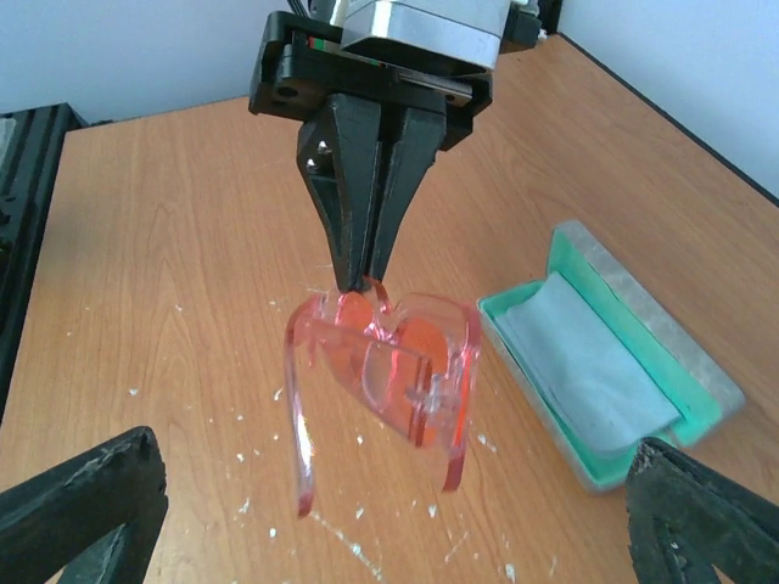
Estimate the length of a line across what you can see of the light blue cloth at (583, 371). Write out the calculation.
Actual size ≈ 6.7 cm
Edge pixels: (547, 402), (619, 342)
Size in the image = √((619 - 547)² + (402 - 342)²) = 94 px
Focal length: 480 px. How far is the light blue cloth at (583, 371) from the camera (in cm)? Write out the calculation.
Depth = focal length · actual size / size in the image = 480 · 6.7 / 94 = 34.2 cm
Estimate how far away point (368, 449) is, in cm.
33.0
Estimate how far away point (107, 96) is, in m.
0.660
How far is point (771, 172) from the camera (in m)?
0.486
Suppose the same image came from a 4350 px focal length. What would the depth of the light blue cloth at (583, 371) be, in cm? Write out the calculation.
Depth = focal length · actual size / size in the image = 4350 · 6.7 / 94 = 310.1 cm
